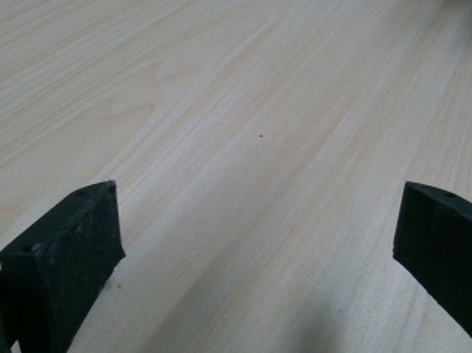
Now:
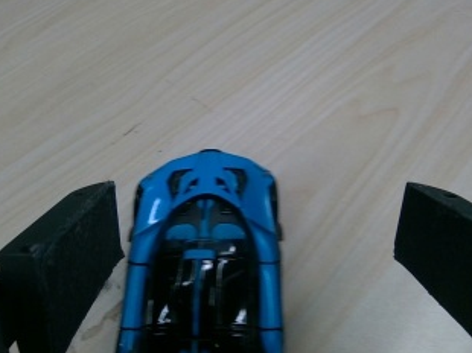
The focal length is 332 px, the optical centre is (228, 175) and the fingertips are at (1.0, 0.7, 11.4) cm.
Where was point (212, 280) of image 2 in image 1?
out of view
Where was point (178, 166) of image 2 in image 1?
out of view
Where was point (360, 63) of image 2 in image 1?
[127, 60]
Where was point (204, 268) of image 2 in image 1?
out of view
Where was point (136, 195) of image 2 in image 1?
out of view
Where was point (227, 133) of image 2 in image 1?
out of view
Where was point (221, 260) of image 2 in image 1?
out of view
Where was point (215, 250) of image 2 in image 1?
out of view
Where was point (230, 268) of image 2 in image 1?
out of view
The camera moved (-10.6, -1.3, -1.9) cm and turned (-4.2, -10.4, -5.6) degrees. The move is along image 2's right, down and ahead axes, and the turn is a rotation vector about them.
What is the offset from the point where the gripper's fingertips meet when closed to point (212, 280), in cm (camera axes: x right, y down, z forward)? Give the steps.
Match in image 1: out of view, so can't triangulate
Depth ~ 12.3 cm
Right of the camera = (x - centre x) * depth / focal length = (212 - 228) * 12.3 / 332 = -0.6 cm
Down from the camera = (y - centre y) * depth / focal length = (280 - 175) * 12.3 / 332 = 3.9 cm
Offset = (right, down, depth) - fingertips = (-0.6, 3.9, 12.3) - (1.0, 0.7, 11.4) = (-1.6, 3.2, 0.9) cm
Between the fingers? no
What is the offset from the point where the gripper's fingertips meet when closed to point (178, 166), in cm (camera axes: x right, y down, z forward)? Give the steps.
Match in image 1: out of view, so can't triangulate
Depth ~ 16.2 cm
Right of the camera = (x - centre x) * depth / focal length = (178 - 228) * 16.2 / 332 = -2.4 cm
Down from the camera = (y - centre y) * depth / focal length = (166 - 175) * 16.2 / 332 = -0.4 cm
Offset = (right, down, depth) - fingertips = (-2.4, -0.4, 16.2) - (1.0, 0.7, 11.4) = (-3.4, -1.1, 4.8) cm
Between the fingers? no
